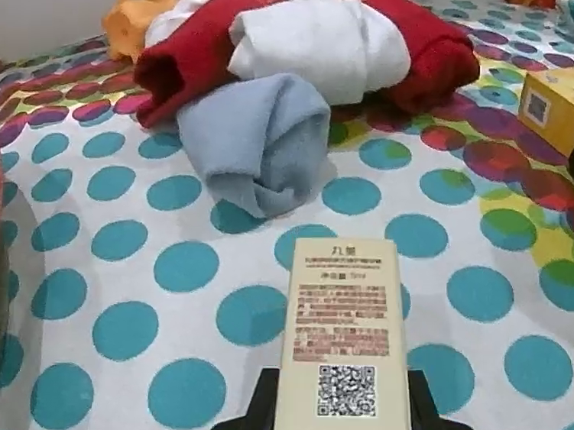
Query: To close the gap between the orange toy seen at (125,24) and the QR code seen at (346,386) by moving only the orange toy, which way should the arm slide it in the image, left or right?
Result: Right.
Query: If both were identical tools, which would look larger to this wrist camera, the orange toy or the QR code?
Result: The QR code.
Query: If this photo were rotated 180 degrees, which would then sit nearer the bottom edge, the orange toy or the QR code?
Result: The orange toy.
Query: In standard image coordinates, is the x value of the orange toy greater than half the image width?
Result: No.
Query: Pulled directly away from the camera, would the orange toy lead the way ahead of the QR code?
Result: Yes.
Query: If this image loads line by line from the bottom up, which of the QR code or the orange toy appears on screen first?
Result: The QR code.
